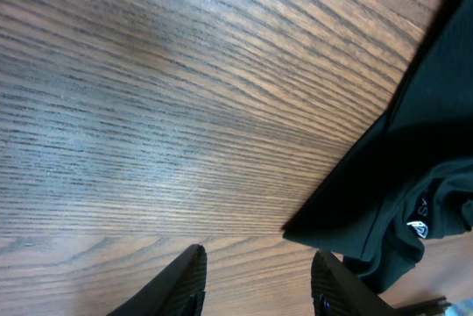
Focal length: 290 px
Robot, is the black fabric at x=441, y=162 under 8 cm from your finger tips? Write 1 for yes and 0 for no.
0
